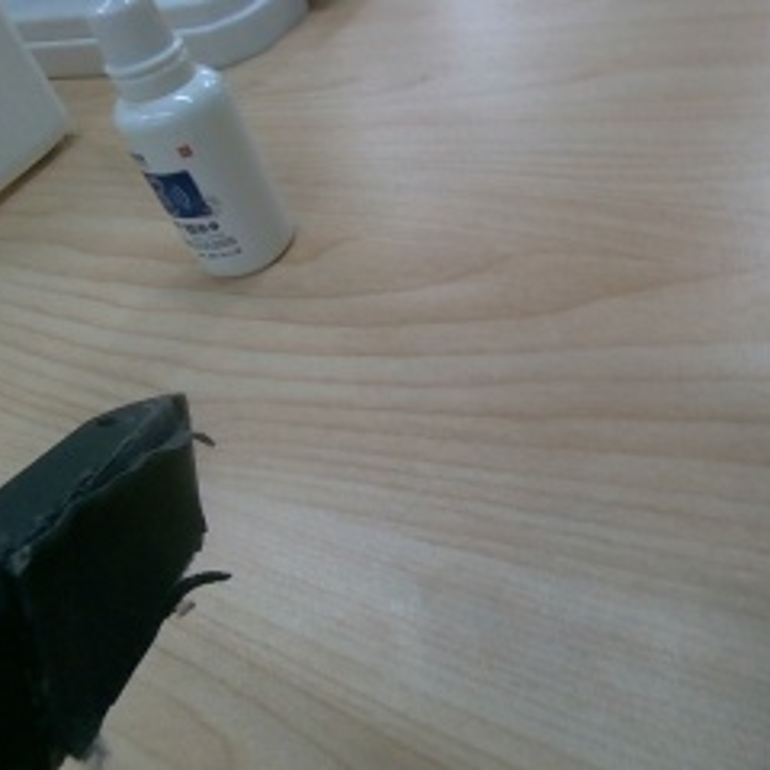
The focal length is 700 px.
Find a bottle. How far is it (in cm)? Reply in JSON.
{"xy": [178, 120], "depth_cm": 17.0}
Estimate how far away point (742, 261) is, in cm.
16.2
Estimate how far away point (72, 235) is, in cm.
24.3
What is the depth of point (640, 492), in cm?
12.8
